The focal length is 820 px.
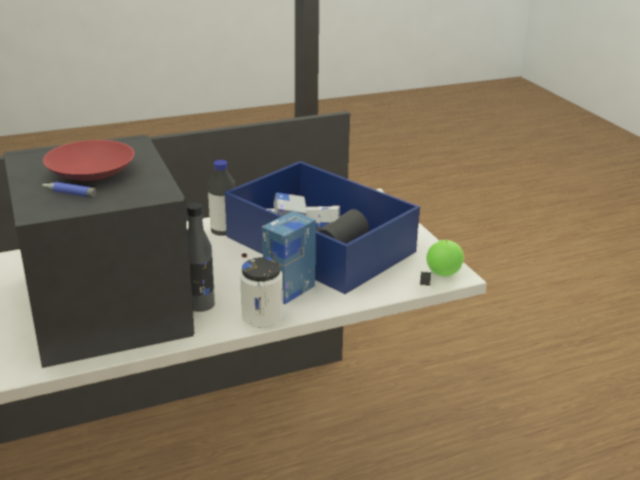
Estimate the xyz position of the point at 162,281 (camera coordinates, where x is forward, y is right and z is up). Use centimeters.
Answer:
(155.1, -29.6, -7.8)

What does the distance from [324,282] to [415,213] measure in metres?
0.270

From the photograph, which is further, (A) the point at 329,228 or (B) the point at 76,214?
(A) the point at 329,228

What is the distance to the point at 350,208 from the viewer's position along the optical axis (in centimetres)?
203.9

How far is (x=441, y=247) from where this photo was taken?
5.958 feet

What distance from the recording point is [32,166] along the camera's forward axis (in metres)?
1.618

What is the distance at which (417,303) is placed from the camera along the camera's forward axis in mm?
1778

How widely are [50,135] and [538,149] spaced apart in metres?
2.700

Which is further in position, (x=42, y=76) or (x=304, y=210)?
(x=42, y=76)

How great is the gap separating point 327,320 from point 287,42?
11.554 feet

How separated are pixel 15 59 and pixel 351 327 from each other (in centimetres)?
260.5

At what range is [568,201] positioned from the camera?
393.3 cm

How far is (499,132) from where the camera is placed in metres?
4.727

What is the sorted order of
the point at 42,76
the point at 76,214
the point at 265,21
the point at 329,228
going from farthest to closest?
the point at 265,21 > the point at 42,76 > the point at 329,228 > the point at 76,214

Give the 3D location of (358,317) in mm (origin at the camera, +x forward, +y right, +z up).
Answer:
(1731, 81, -163)

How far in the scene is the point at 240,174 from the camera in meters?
2.336

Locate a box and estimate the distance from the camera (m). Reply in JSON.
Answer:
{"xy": [292, 252], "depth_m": 1.699}

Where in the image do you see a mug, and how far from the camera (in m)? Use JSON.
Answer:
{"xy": [347, 227], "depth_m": 1.856}

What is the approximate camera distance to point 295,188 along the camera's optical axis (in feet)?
6.972
